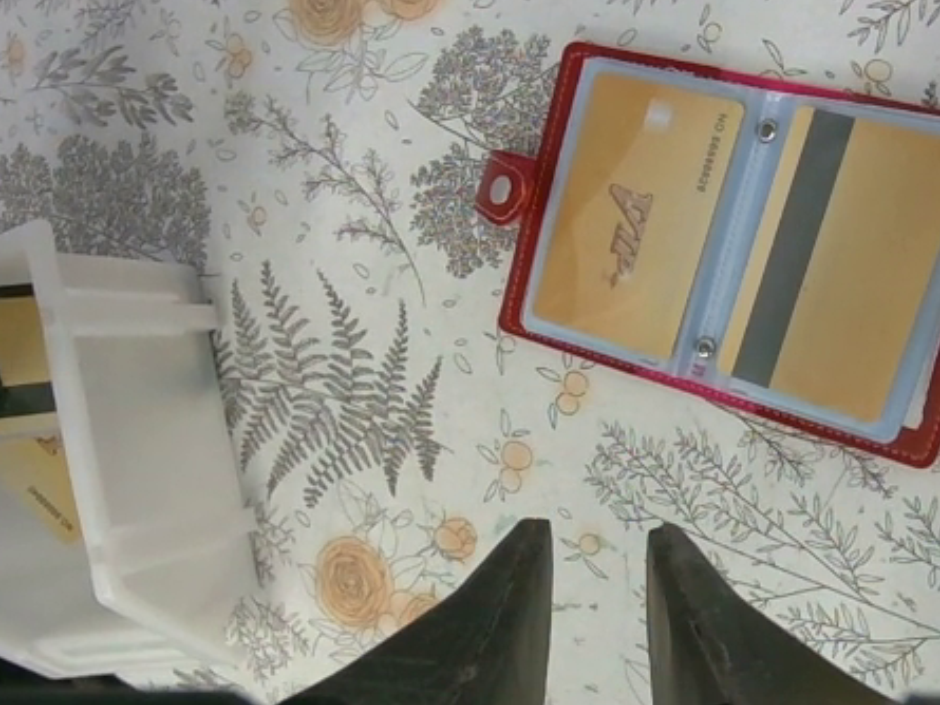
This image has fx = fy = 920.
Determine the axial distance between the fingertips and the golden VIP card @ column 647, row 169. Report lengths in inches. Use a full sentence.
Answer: The forward offset of the golden VIP card @ column 647, row 169 from the gripper's fingertips along the gripper's axis is 7.0in.
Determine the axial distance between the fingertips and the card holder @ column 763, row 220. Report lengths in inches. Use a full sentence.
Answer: The forward offset of the card holder from the gripper's fingertips along the gripper's axis is 6.0in.
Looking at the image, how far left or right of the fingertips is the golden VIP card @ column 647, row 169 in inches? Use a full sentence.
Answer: To be in line with the golden VIP card @ column 647, row 169, the fingertips should slide 0.6in to the right.
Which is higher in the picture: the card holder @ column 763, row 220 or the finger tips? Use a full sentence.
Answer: The card holder @ column 763, row 220 is higher in the picture.
